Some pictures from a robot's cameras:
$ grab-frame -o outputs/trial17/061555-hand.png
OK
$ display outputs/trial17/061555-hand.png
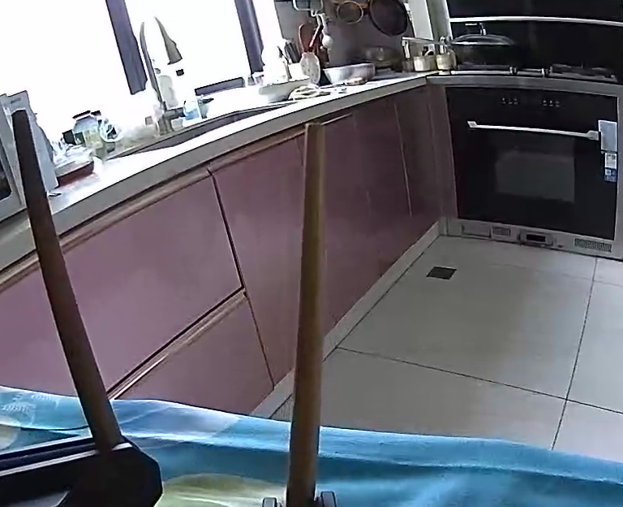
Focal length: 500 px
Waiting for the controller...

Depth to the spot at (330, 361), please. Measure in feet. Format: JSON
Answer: {"estimate_ft": 5.2}
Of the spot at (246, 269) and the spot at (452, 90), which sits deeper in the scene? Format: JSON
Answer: {"estimate": "spot at (452, 90)"}
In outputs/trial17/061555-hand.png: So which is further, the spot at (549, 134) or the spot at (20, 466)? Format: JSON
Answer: {"estimate": "spot at (549, 134)"}
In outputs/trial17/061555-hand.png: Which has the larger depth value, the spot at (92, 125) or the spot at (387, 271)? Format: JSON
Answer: {"estimate": "spot at (387, 271)"}
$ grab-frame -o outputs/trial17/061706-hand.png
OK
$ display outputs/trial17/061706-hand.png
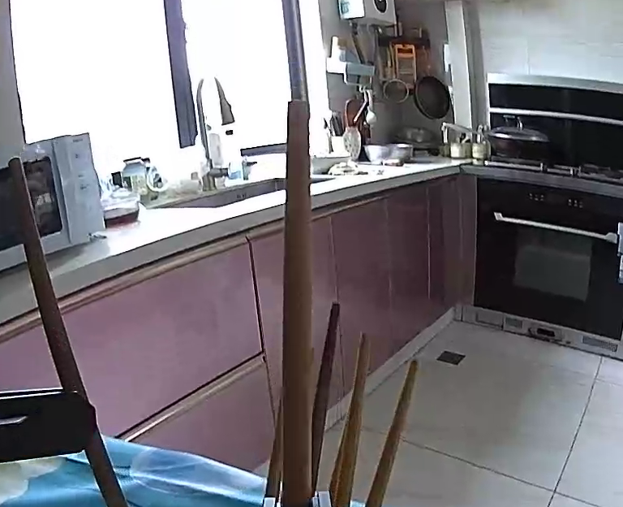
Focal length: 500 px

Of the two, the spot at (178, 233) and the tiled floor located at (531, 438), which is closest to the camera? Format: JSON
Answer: {"estimate": "spot at (178, 233)"}
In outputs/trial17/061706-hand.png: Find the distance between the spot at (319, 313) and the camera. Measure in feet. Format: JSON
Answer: {"estimate_ft": 4.8}
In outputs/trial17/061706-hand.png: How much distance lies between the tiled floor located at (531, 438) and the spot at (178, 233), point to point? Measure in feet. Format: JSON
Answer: {"estimate_ft": 4.2}
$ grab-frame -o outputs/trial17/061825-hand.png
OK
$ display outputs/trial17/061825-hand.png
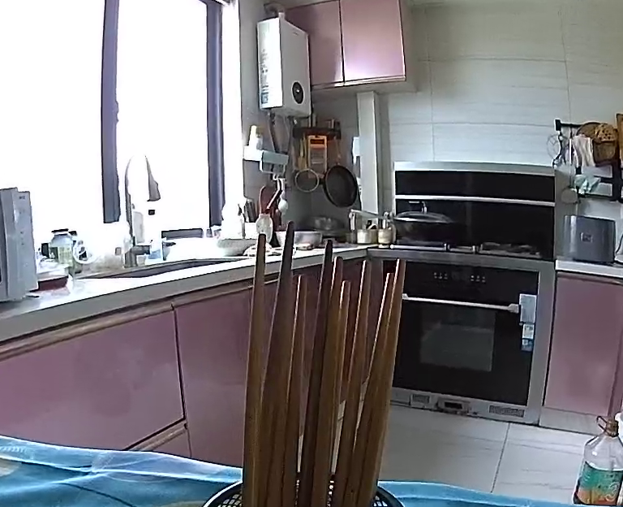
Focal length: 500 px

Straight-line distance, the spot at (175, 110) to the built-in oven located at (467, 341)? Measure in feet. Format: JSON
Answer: {"estimate_ft": 5.8}
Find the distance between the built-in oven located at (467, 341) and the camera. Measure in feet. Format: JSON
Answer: {"estimate_ft": 7.4}
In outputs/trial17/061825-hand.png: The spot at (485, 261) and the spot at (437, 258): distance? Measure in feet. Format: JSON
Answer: {"estimate_ft": 0.7}
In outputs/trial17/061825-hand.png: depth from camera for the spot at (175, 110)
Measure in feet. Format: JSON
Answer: {"estimate_ft": 7.5}
